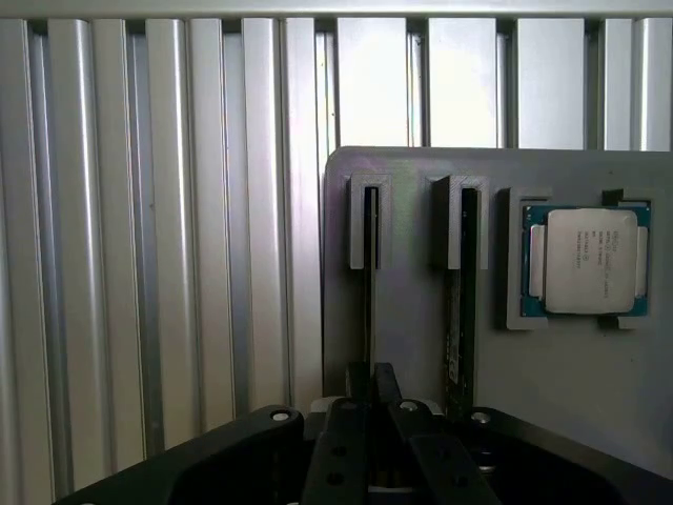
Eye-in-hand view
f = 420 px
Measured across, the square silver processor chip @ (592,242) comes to 3.7 centimeters.
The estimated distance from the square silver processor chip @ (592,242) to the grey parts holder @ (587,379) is 6.2 centimeters.
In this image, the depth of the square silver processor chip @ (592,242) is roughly 16.3 centimeters.
